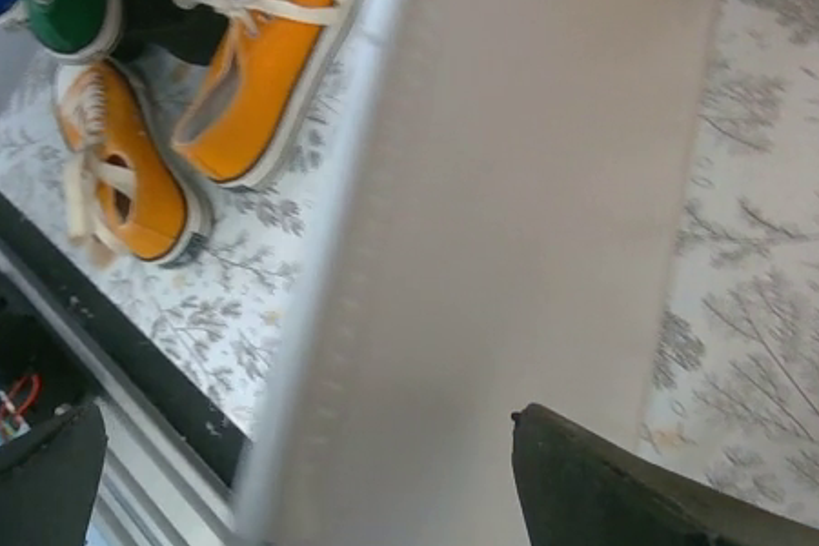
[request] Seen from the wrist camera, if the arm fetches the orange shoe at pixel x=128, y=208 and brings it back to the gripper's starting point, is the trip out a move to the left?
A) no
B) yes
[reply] B
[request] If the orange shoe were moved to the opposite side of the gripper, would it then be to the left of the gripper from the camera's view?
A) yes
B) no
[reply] B
